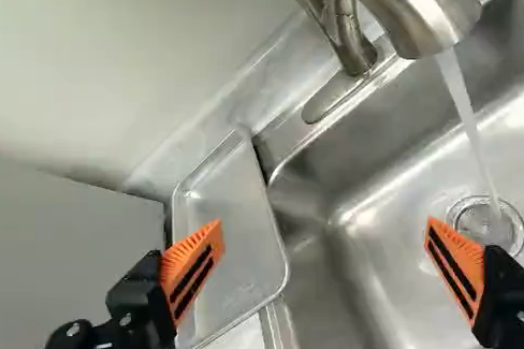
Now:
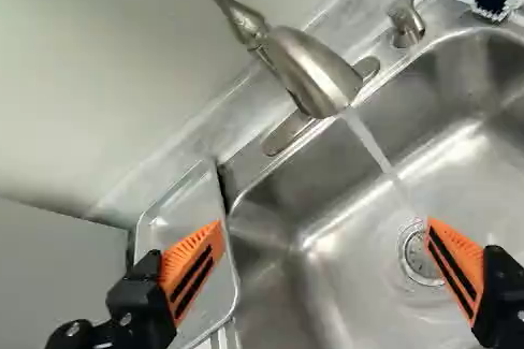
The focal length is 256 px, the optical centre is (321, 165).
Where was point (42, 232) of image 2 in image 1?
[79, 204]
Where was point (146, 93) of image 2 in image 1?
[176, 55]
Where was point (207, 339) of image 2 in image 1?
[254, 315]
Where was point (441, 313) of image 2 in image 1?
hidden
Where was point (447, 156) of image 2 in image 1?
[505, 123]
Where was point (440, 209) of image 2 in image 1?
[498, 182]
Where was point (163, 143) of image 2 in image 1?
[195, 111]
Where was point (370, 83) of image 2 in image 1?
hidden
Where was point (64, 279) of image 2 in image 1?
[106, 251]
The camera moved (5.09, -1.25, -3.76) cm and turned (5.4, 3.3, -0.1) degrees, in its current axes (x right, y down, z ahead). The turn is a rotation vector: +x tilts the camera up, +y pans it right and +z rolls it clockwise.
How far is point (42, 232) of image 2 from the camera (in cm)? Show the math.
In image 1: (79, 204)
Lens distortion: too large to triangulate
Depth ≈ 42.4 cm
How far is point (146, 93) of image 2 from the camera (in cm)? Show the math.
In image 1: (176, 55)
Lens distortion: small
With the camera's turn undone = (176, 55) rotated by (-5.4, -3.3, 0.1) degrees = (162, 79)
Disparity in x = 162 − 146 = 16 px
Pixels from centre = 162 − 321 = -159 px
Depth = (focal length × move right − pixels from centre × move ahead) ÷ disparity = (256 × 5.09 − (-159) × (-3.76)) ÷ 16 = (1303.04 − 597.84) ÷ 16 = 705.2 ÷ 16 = 44.1 cm
